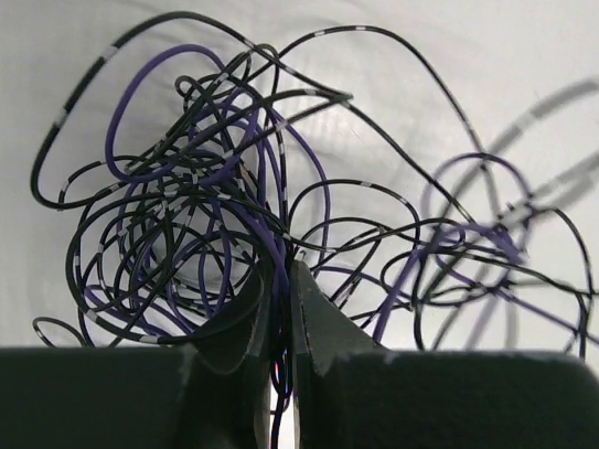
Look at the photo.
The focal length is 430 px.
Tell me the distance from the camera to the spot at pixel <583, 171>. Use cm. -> 20.4 cm
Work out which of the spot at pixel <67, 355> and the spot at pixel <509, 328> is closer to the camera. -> the spot at pixel <67, 355>
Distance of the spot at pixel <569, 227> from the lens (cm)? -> 21.4 cm
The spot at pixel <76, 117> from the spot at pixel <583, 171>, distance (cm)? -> 21.5 cm
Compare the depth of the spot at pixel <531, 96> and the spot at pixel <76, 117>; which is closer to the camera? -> the spot at pixel <76, 117>
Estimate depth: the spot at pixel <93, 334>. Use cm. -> 16.4 cm
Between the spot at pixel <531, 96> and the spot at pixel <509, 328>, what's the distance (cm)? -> 11.7 cm
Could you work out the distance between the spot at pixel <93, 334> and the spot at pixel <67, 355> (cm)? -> 14.9 cm
